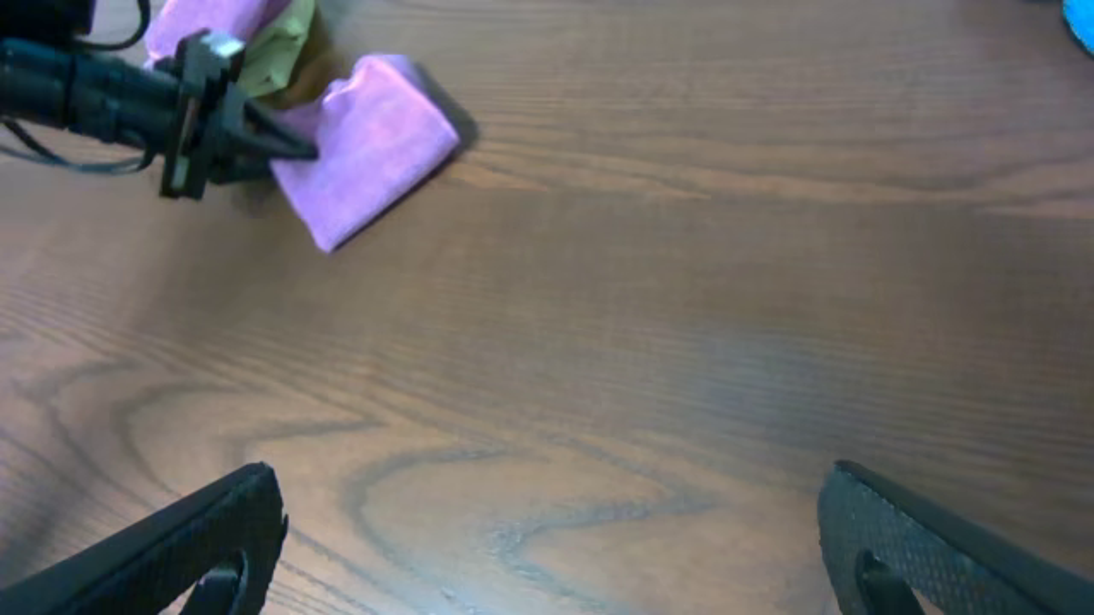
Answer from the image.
### check: width of the purple cloth at <385, 137> < 28 centimeters?
Yes

### Tell me the distance between the camera and the purple cloth at <385, 137>. Measure in centimetres.
41.2

